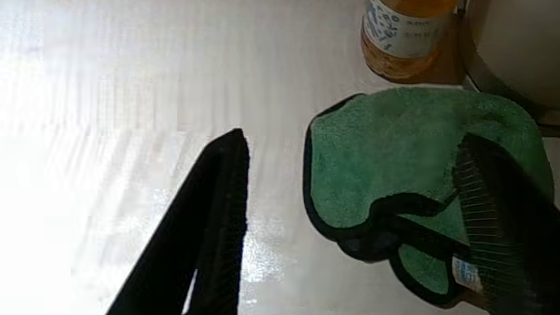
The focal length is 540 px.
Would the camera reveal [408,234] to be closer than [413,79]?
Yes

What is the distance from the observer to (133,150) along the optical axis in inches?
17.26

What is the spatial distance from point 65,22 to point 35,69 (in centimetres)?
5.0

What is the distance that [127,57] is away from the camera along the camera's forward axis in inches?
18.56

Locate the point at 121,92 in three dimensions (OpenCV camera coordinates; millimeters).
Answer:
(-132, -54, 459)

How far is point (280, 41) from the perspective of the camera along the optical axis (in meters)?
0.47

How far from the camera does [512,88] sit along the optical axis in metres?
0.38

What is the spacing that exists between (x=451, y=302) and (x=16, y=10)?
1.466 ft

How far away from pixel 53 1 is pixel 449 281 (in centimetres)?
41.6

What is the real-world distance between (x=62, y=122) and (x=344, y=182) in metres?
0.24

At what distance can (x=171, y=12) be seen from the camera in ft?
1.59

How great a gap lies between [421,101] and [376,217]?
93 mm

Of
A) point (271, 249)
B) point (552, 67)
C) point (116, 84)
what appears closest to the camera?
point (552, 67)

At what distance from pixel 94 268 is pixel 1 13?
10.06 inches

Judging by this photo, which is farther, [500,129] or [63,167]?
[63,167]

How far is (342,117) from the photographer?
16.49 inches

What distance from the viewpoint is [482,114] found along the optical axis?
1.213ft

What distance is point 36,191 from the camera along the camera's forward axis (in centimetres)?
43.1

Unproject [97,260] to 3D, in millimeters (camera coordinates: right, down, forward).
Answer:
(-136, 77, 407)

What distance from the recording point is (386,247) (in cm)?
38.5

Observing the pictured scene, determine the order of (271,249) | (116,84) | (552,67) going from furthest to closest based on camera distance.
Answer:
(116,84) > (271,249) > (552,67)

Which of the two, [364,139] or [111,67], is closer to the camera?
[364,139]

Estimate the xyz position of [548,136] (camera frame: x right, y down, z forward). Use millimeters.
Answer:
(215, -17, 417)
